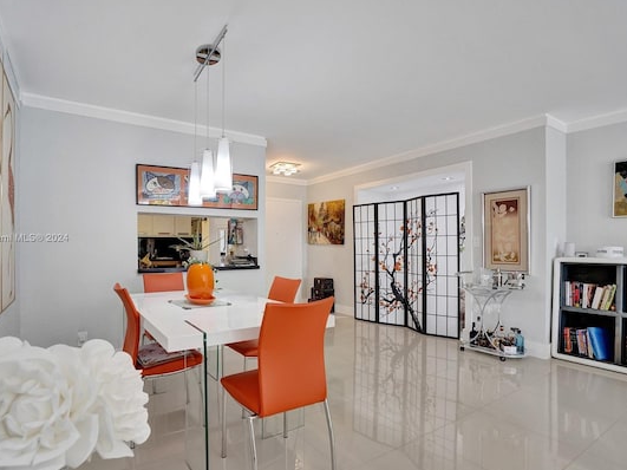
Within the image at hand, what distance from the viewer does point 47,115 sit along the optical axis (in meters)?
3.28

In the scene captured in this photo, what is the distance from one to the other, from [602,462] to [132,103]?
4359 millimetres

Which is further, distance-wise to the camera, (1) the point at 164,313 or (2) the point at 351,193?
(2) the point at 351,193

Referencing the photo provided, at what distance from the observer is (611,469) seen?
2054mm

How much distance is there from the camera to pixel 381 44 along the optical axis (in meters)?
2.49

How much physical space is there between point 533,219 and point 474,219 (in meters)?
0.63

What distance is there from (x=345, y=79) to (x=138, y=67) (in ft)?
5.24

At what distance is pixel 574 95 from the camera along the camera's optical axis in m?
3.43

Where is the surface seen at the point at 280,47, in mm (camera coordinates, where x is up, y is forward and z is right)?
(1262, 2497, -228)

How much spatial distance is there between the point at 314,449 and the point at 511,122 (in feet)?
12.5

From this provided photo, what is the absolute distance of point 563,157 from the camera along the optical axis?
4226 mm

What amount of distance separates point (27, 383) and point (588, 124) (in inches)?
200

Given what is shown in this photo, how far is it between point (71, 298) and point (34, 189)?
104 centimetres

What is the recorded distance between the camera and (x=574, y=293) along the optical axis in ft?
13.0

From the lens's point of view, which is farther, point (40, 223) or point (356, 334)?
point (356, 334)

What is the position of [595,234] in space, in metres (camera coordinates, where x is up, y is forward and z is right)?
(0.00, 4.05, 2.96)

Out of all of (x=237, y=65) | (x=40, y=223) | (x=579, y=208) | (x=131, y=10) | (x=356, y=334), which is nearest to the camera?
(x=131, y=10)

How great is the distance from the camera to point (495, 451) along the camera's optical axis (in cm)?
220

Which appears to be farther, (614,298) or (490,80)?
(614,298)

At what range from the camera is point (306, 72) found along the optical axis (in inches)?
113

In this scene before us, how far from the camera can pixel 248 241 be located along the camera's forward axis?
184 inches

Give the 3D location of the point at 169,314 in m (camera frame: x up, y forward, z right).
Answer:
(-0.48, 2.15, -0.86)

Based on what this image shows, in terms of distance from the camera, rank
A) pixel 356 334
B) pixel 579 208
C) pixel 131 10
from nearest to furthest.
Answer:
pixel 131 10, pixel 579 208, pixel 356 334
